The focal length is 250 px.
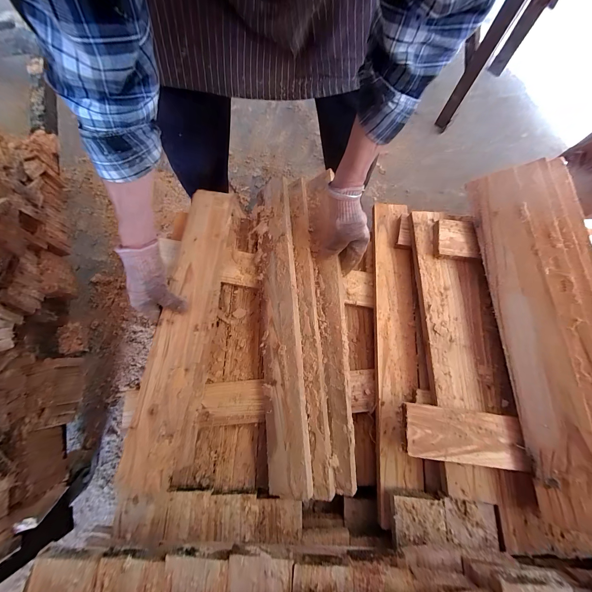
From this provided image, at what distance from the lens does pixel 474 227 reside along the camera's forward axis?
45.2 centimetres

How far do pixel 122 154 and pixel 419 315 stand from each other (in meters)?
0.517

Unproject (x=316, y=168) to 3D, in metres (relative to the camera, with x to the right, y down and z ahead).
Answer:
(0.081, -0.501, 0.980)

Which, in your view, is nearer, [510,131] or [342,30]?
[342,30]

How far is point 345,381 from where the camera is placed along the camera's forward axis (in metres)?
0.409

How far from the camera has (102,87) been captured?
0.237 meters

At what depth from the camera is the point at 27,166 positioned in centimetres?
64.5

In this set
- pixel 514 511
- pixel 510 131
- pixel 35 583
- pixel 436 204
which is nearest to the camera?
pixel 35 583

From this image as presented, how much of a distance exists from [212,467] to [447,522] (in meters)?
0.377

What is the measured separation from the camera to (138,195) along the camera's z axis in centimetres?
34.9

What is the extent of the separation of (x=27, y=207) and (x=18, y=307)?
244 millimetres

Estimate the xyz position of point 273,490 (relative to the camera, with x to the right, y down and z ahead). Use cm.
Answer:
(-3.5, 30.8, 39.4)

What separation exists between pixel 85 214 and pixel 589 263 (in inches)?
53.89

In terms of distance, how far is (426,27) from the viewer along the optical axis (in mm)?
250

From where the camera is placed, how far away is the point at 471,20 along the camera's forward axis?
0.249 meters

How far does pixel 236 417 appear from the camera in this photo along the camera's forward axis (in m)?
0.442

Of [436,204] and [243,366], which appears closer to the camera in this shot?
[243,366]

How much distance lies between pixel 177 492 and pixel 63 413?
38.0cm

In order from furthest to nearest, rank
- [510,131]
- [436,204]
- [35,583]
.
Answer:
[510,131]
[436,204]
[35,583]

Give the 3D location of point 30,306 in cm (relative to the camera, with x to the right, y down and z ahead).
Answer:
(-59.1, 2.2, 55.4)

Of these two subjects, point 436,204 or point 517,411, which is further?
point 436,204

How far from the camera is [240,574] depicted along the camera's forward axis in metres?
0.287

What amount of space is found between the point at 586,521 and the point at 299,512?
37.3 cm
